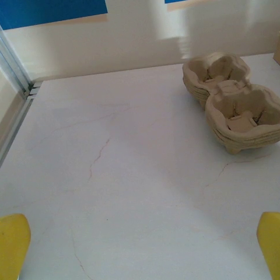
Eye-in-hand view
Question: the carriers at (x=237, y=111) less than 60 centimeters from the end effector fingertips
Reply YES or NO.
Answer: YES.

